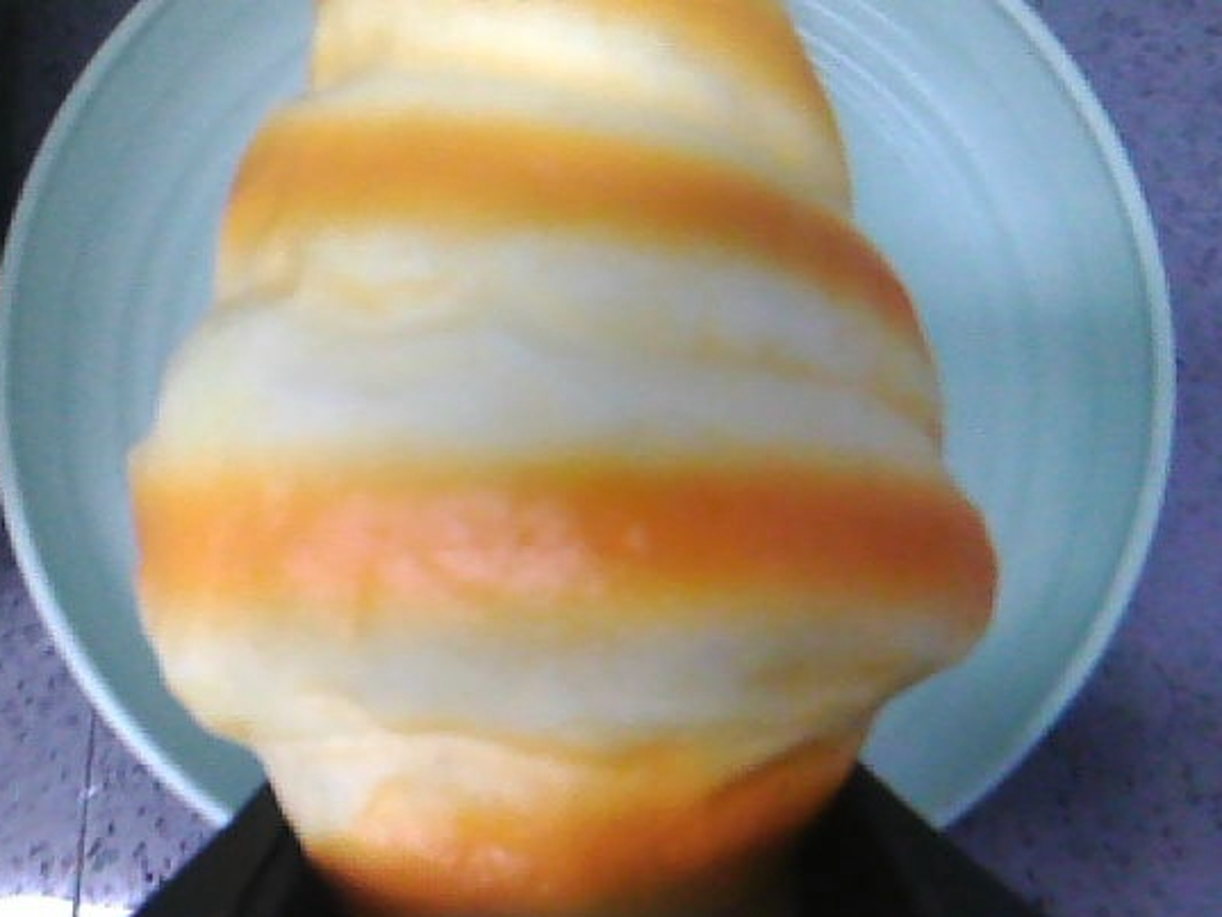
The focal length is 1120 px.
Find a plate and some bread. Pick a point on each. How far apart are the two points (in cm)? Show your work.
Plate: at (995, 180), depth ~ 20.4 cm
Bread: at (560, 533), depth ~ 7.2 cm
Offset in the image plane ~ 10.2 cm
Depth offset = 20.4 - 7.2 = 13.2 cm
Straight-line distance = sqrt(offset in the image plane**2 + depth offset**2) = sqrt(10.2**2 + 13.2**2) = 16.7 cm
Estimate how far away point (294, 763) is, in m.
0.085
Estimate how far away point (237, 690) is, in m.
0.080
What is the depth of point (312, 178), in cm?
8.4
